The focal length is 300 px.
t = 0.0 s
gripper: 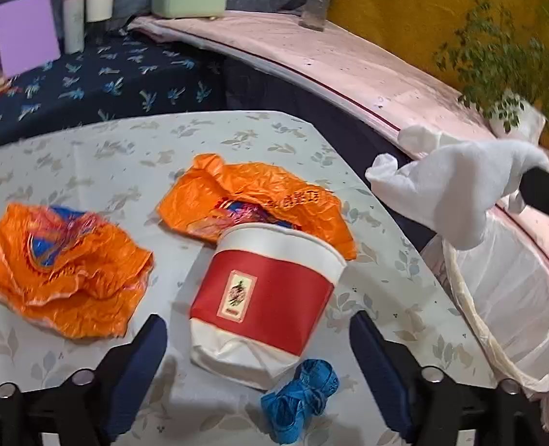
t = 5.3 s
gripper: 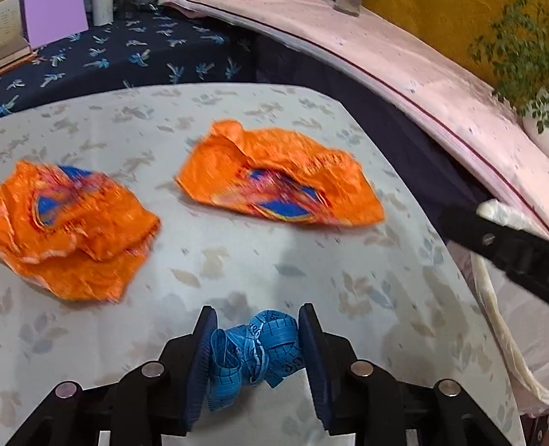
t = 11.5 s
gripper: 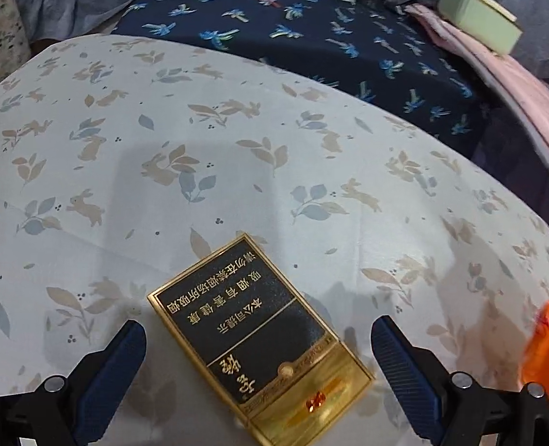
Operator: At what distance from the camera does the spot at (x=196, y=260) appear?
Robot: 14.1 cm
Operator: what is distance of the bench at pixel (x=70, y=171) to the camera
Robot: 15.2 cm
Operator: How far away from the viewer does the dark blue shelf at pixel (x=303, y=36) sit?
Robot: 36.8 cm
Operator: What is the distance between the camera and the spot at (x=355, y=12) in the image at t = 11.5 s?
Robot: 51.1 cm
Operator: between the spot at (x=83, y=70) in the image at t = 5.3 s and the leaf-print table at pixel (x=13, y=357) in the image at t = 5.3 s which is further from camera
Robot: The spot at (x=83, y=70) in the image at t = 5.3 s
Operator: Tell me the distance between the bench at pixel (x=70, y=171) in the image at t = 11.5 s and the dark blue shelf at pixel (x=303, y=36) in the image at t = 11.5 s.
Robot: 36.2 cm
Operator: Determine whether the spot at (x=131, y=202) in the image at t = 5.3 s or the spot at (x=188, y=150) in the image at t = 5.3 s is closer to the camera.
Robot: The spot at (x=131, y=202) in the image at t = 5.3 s
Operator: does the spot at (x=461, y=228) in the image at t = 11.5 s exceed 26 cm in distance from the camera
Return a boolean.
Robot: False
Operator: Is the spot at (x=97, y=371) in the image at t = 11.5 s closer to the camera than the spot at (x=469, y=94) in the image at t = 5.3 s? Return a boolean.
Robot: True
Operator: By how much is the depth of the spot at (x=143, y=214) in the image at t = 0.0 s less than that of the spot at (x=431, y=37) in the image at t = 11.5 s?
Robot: 31.7 cm
